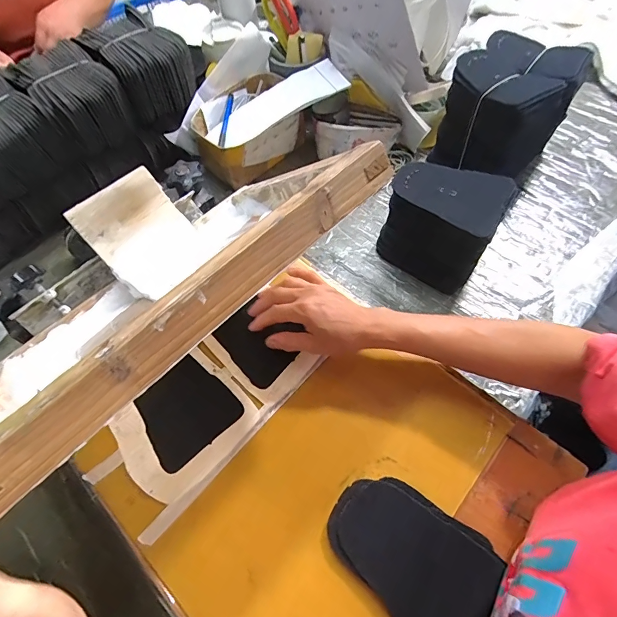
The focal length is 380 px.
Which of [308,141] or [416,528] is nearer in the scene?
[416,528]

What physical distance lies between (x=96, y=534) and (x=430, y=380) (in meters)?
0.408

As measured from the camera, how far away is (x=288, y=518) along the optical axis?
361 millimetres

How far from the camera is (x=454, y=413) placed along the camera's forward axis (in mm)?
417

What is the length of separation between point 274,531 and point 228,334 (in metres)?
0.220

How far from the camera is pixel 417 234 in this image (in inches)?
19.88

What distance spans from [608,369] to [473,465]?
0.154 m

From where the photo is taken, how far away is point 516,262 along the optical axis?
0.556 meters

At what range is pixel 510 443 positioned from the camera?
39.6 centimetres

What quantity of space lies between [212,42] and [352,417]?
0.645 metres

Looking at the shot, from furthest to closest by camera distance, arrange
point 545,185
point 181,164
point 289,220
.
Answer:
point 545,185 > point 181,164 > point 289,220

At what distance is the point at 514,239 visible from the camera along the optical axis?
1.883 feet

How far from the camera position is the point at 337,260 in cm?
58.3

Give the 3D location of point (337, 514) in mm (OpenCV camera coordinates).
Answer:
(28, 195, 358)

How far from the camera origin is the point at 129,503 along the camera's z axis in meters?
0.382

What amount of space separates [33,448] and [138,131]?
581mm

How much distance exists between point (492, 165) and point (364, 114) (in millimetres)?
240

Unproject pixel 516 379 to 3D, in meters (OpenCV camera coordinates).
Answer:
(0.211, 0.072, 0.383)

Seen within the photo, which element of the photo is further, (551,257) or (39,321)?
(551,257)

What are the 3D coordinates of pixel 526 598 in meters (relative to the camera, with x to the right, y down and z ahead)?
(0.132, 0.175, 0.228)

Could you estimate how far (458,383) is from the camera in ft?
1.402

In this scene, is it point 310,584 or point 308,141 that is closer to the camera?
point 310,584

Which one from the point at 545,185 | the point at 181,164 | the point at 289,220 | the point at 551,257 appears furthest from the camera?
the point at 545,185
